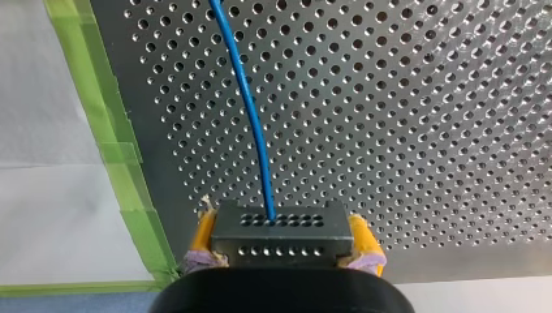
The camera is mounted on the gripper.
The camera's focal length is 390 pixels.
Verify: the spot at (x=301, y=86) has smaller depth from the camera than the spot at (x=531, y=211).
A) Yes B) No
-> A)
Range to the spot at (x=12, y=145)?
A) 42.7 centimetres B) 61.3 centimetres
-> A)
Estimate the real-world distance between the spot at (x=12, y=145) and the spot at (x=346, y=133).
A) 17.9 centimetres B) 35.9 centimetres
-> B)
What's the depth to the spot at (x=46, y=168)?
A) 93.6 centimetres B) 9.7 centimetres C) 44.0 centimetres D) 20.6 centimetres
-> C)
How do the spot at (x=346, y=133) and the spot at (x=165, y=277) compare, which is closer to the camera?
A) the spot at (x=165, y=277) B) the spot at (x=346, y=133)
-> B)
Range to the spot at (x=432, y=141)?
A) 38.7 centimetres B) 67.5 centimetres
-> A)
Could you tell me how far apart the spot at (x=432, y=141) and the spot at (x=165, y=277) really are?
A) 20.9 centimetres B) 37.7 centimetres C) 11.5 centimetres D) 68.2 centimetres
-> B)
